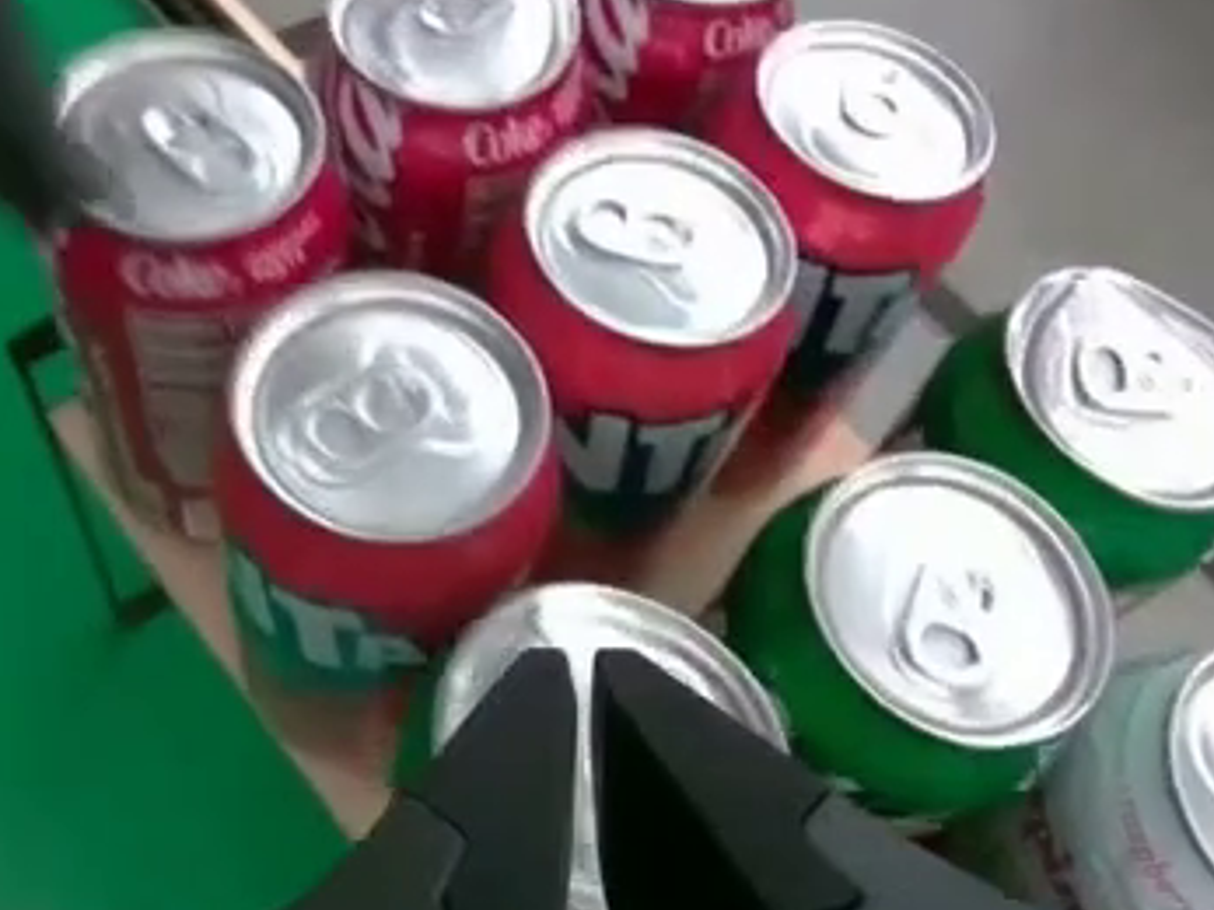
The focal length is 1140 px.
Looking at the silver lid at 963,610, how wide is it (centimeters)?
5.4 cm
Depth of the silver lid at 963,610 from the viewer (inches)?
7.4 in
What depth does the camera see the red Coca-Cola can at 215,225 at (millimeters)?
206 mm
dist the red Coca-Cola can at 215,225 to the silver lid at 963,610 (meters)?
0.146 m
